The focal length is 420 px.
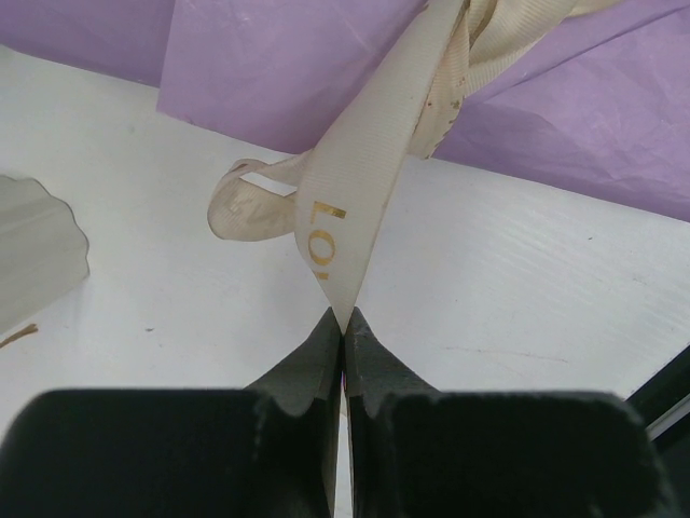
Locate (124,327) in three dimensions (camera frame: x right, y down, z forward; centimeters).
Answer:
(-15.5, 4.3, 29.0)

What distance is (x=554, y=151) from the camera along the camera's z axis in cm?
14.4

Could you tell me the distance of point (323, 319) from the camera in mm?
126

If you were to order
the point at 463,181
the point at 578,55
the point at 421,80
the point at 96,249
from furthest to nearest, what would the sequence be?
the point at 96,249 → the point at 463,181 → the point at 578,55 → the point at 421,80

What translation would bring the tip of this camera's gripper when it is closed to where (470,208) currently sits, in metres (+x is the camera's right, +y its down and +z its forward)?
(0.059, -0.044, 0.050)

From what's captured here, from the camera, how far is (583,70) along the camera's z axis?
0.433 feet

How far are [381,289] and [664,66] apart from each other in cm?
14.9

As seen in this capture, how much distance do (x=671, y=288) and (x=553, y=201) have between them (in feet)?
0.233

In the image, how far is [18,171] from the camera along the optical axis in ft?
0.819

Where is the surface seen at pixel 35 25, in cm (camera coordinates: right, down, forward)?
(-9.5, -7.3, 12.7)

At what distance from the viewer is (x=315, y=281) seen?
23.7 cm

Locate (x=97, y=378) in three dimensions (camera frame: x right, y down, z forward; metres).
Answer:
(-0.193, 0.087, 0.323)

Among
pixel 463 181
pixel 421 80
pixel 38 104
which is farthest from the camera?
pixel 38 104

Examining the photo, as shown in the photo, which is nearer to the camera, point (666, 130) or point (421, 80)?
point (421, 80)

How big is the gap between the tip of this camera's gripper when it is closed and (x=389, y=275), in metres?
0.080

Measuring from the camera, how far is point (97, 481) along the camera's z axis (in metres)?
0.030

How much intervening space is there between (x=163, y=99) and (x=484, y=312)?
0.176m

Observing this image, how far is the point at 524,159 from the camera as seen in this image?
0.147 m

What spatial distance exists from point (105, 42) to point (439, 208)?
146 mm

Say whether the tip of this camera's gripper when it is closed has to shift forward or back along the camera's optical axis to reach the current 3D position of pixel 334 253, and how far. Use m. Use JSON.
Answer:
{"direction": "back", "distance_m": 0.030}

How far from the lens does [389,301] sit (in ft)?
0.762

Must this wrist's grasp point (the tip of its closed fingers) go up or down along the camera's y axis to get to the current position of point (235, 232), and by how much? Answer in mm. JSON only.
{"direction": "up", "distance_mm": 29}

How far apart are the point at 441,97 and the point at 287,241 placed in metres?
0.125

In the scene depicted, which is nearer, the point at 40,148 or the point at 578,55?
the point at 578,55

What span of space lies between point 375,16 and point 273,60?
32mm

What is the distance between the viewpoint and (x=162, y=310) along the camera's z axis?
0.274 metres

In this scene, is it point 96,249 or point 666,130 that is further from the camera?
point 96,249
